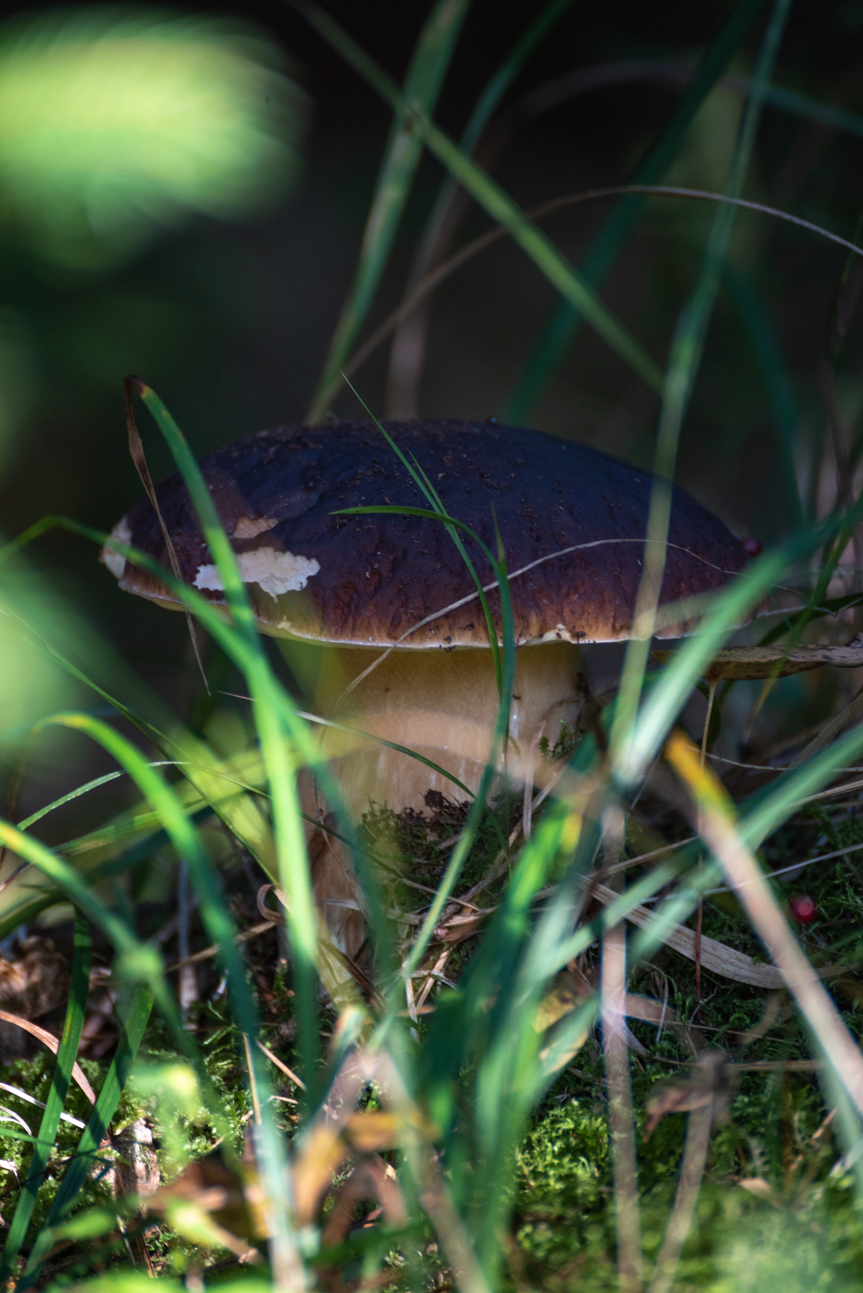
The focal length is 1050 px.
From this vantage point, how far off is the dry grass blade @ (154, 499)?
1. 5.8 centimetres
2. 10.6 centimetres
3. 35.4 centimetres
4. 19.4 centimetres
4

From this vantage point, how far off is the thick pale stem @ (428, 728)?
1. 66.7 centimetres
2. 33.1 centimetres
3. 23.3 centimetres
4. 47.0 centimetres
3

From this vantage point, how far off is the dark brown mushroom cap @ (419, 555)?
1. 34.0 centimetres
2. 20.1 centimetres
2

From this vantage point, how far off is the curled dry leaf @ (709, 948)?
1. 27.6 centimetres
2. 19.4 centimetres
2

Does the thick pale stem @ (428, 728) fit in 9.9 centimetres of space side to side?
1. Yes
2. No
1

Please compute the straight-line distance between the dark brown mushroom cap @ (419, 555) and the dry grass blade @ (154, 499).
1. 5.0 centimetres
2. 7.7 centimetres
1

